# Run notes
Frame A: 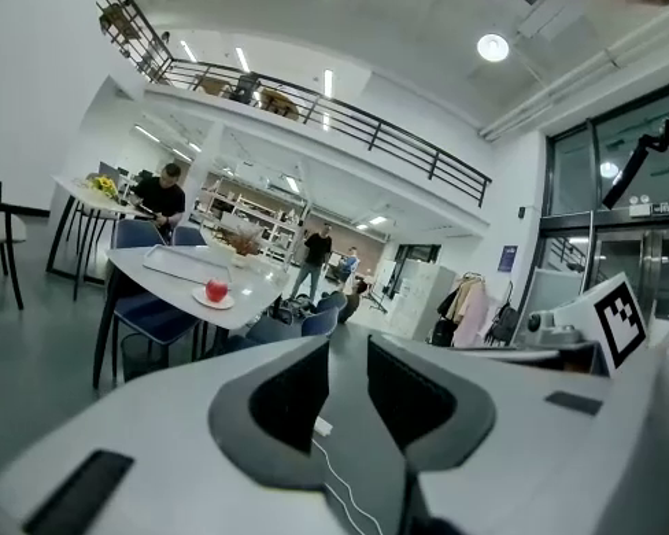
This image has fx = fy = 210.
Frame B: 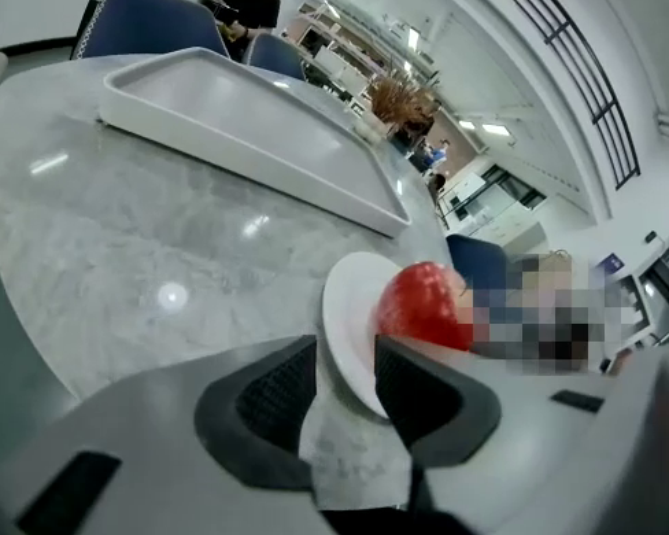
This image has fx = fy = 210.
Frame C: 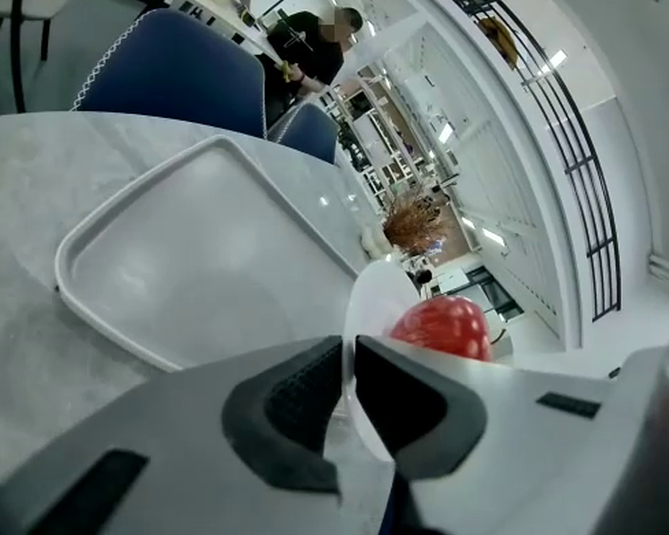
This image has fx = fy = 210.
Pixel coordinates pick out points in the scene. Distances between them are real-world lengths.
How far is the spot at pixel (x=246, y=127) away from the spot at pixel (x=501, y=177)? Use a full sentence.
As the crow flies, the spot at pixel (x=246, y=127) to the spot at pixel (x=501, y=177) is 4.04m.
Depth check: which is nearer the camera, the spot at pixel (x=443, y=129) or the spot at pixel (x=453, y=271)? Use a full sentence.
Looking at the spot at pixel (x=443, y=129) and the spot at pixel (x=453, y=271), what sits nearer the lens is the spot at pixel (x=443, y=129).
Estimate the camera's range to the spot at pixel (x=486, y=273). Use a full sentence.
The spot at pixel (x=486, y=273) sits 4.95m from the camera.
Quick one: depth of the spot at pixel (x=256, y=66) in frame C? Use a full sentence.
The spot at pixel (x=256, y=66) in frame C has a depth from the camera of 0.30m.
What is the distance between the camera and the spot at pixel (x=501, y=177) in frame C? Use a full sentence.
The camera is separated from the spot at pixel (x=501, y=177) in frame C by 2.72m.
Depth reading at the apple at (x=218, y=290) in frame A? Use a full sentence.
Measured from the camera, the apple at (x=218, y=290) in frame A is 0.68m away.
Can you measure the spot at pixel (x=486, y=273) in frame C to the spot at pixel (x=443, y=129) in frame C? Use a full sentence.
In the real scene, the spot at pixel (x=486, y=273) in frame C and the spot at pixel (x=443, y=129) in frame C are separated by 3.95m, point to point.
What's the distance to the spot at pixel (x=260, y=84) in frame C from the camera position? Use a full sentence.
Along the camera's viewing axis, the spot at pixel (x=260, y=84) in frame C is 0.34m out.
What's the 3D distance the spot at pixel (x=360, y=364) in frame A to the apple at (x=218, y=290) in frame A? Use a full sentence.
The 3D distance between the spot at pixel (x=360, y=364) in frame A and the apple at (x=218, y=290) in frame A comes to 2.15m.
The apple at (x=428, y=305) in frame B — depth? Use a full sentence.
Looking through the camera, the apple at (x=428, y=305) in frame B is about 0.13m away.
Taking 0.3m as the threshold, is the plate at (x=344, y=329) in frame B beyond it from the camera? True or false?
false
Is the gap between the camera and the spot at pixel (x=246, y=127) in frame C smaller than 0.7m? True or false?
true
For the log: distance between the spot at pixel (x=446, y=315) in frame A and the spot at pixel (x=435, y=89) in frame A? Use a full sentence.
The distance from the spot at pixel (x=446, y=315) in frame A to the spot at pixel (x=435, y=89) in frame A is 4.46m.
